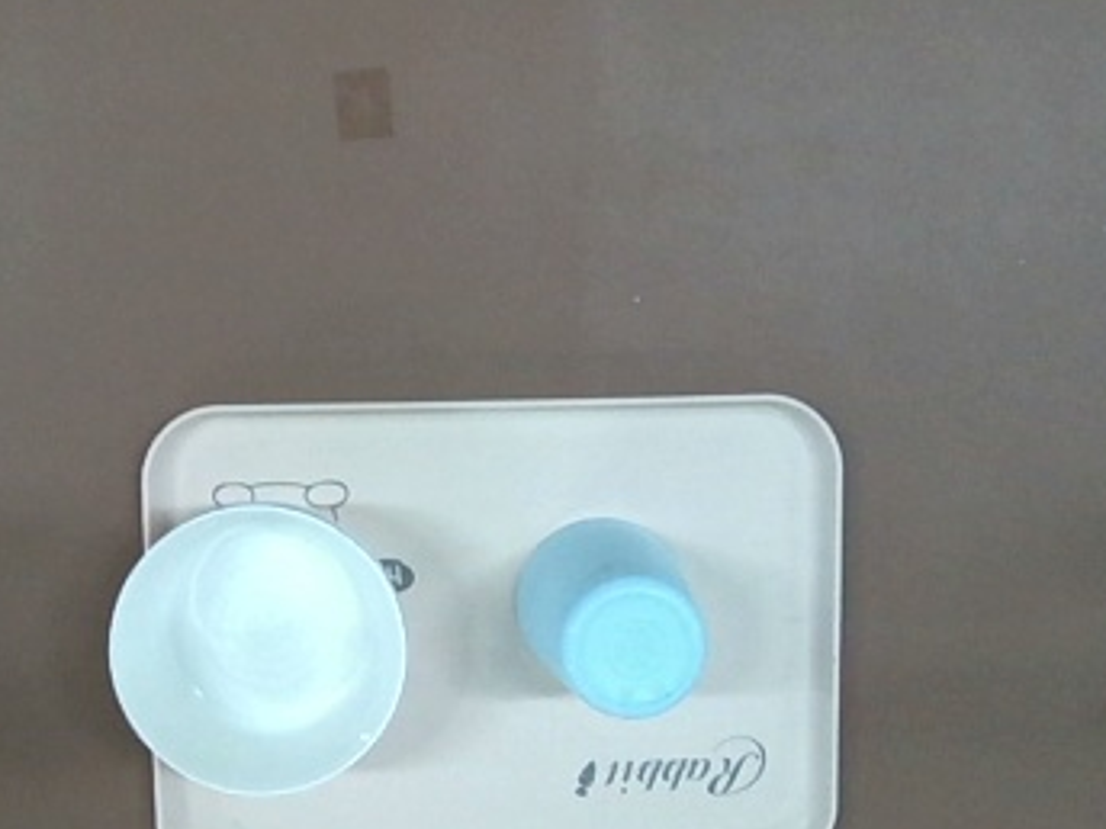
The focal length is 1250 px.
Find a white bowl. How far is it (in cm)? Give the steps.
Location: (258, 621)
Opposite edges: (110, 649), (403, 649)
Apparent span = 403 - 110 = 293 px
Physical span: about 11.9 cm
Depth = focal length * physical span / apparent span = 1250 * 11.9 / 293 = 50.8 cm
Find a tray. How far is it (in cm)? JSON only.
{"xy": [499, 782], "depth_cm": 56.4}
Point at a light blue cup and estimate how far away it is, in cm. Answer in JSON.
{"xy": [609, 612], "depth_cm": 47.1}
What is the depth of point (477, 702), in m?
0.561
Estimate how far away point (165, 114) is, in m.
0.535
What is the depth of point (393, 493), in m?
0.552
